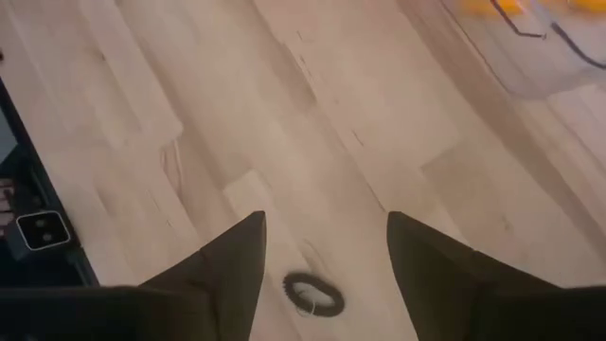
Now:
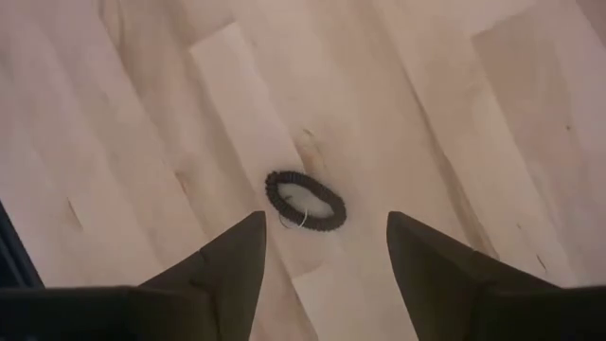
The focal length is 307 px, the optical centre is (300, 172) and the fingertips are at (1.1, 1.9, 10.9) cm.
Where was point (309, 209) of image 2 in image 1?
[316, 301]
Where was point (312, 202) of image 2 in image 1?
[318, 295]
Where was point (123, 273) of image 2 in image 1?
out of view
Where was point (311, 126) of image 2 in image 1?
[312, 239]
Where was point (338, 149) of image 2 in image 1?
[333, 254]
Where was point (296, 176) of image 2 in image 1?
[305, 277]
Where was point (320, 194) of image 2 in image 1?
[323, 289]
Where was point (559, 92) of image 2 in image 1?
[494, 202]
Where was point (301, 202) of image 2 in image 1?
[310, 296]
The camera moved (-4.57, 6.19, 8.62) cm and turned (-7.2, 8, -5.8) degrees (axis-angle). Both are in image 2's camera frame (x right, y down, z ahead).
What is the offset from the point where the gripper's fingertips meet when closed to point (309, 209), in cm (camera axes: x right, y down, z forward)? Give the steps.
In image 1: (316, 301)
Lens distortion: small
With the camera's turn undone = (316, 301) rotated by (7.2, -8, 5.8) degrees = (263, 257)
Disparity in y = 257 - 209 = 48 px
Pixels from centre = 257 - 172 = 85 px
Depth = (focal length * move down - pixels from centre * move ahead) / disparity = (307 * 6.19 - 85 * 8.62) / 48 = (1900.33 - 732.7) / 48 = 1167.63 / 48 = 24.3 cm
Right of the camera = (x - centre x) * depth / focal length = (309 - 300) * 24.3 / 307 = 0.7 cm
Down from the camera = (y - centre y) * depth / focal length = (209 - 172) * 24.3 / 307 = 2.9 cm
Offset = (right, down, depth) - fingertips = (0.7, 2.9, 24.3) - (1.1, 1.9, 10.9) = (-0.4, 1.0, 13.4) cm
Between the fingers? no
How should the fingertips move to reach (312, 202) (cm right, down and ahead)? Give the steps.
In image 1: (318, 295)
Lens distortion: small
With the camera's turn undone = (318, 295) rotated by (7.2, -8, 5.8) degrees = (265, 252)
Disparity in y = 252 - 202 = 50 px
Pixels from centre = 252 - 172 = 80 px
Depth = (focal length * move down - pixels from centre * move ahead) / disparity = (307 * 6.19 - 80 * 8.62) / 50 = (1900.33 - 689.6) / 50 = 1210.73 / 50 = 24.2 cm
Right of the camera = (x - centre x) * depth / focal length = (312 - 300) * 24.2 / 307 = 0.9 cm
Down from the camera = (y - centre y) * depth / focal length = (202 - 172) * 24.2 / 307 = 2.4 cm
Offset = (right, down, depth) - fingertips = (0.9, 2.4, 24.2) - (1.1, 1.9, 10.9) = (-0.2, 0.5, 13.3) cm
Between the fingers? no
